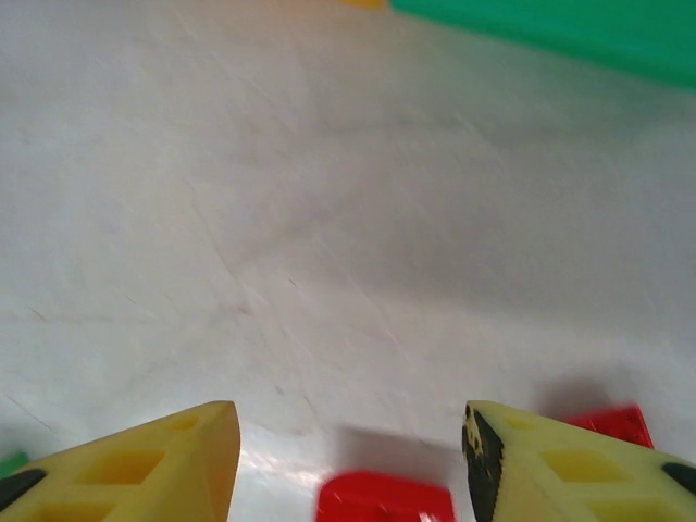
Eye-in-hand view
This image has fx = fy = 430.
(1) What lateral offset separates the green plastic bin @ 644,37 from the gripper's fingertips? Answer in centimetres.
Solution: 8.4cm to the right
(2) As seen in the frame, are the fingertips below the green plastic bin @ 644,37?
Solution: yes
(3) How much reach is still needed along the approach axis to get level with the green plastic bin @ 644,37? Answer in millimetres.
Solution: 68mm
